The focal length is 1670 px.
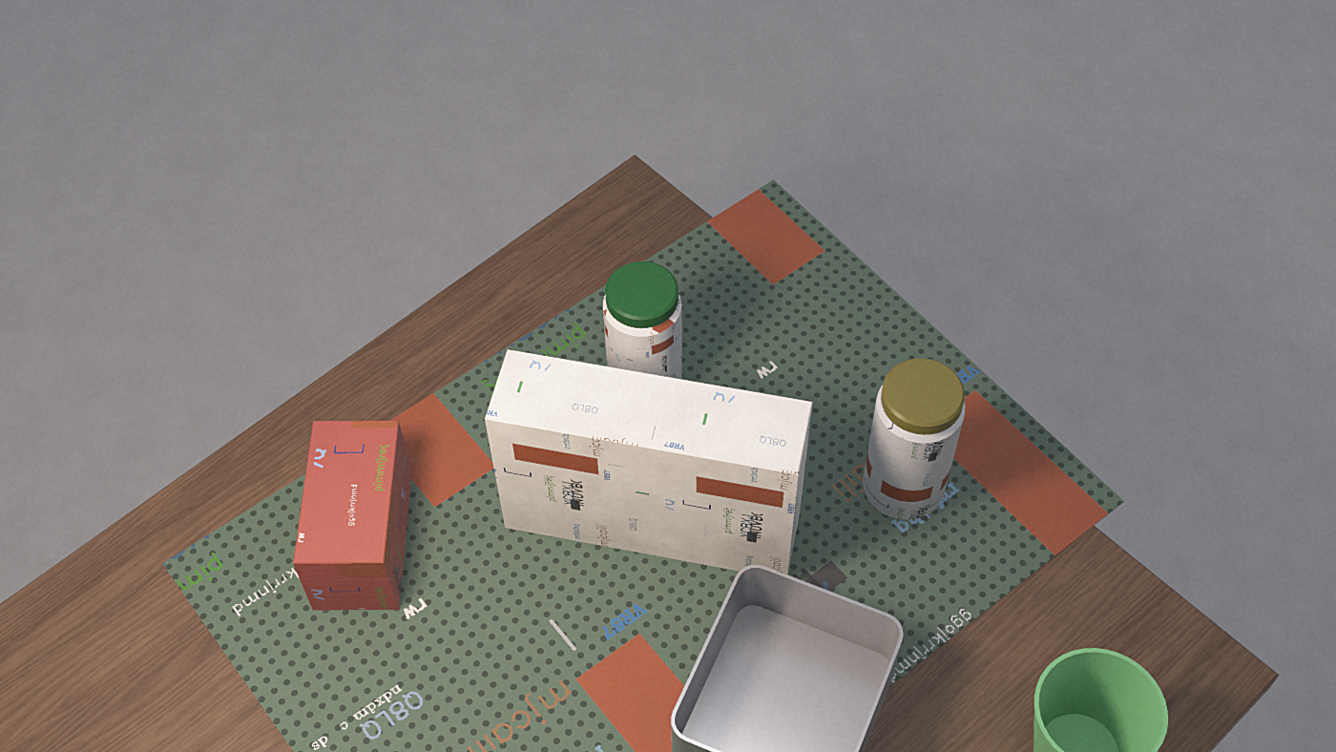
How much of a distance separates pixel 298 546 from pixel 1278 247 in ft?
5.740

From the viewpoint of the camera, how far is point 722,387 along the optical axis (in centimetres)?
118.1

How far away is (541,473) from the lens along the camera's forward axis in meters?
1.216

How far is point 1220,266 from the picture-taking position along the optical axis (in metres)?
2.449

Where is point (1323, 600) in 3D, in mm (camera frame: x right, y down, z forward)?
(843, 289, 2145)

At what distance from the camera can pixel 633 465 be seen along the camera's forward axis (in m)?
1.178

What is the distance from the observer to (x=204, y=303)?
7.963ft

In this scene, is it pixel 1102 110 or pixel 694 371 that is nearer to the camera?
pixel 694 371

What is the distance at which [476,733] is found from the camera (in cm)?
120.6

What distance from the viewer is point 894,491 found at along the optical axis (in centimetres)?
126.5

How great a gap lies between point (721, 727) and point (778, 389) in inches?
11.76

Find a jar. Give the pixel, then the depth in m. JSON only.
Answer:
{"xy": [913, 438], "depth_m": 1.201}

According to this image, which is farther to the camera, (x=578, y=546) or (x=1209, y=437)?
(x=1209, y=437)

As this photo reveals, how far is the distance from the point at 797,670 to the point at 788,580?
74 mm

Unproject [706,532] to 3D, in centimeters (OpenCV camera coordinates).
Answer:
(2.9, 11.6, 123.7)

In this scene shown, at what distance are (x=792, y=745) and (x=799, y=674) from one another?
0.056 metres

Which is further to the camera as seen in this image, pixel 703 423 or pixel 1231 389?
pixel 1231 389

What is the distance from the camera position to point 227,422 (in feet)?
7.588
